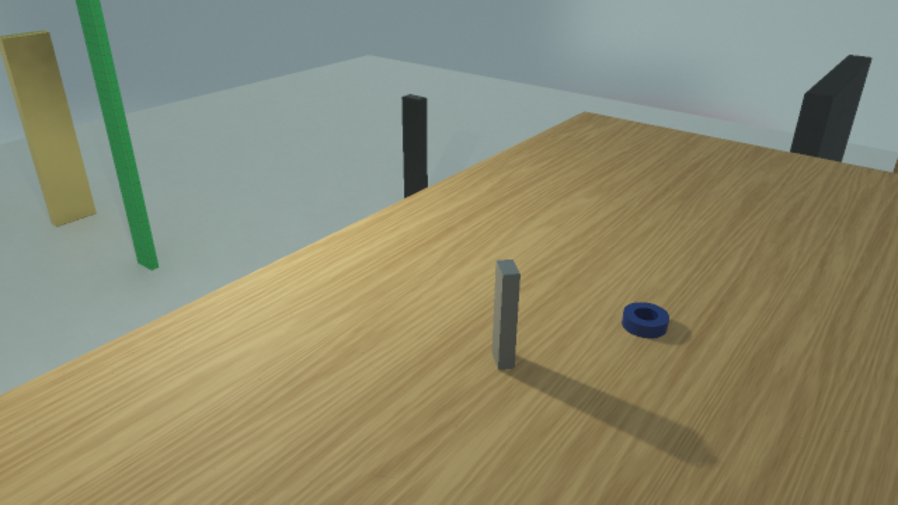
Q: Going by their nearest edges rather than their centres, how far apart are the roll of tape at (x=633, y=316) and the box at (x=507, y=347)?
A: 17.2 cm.
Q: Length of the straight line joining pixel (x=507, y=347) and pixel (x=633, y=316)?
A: 20.2 cm.
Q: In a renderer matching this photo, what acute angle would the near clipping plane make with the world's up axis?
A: 28 deg.
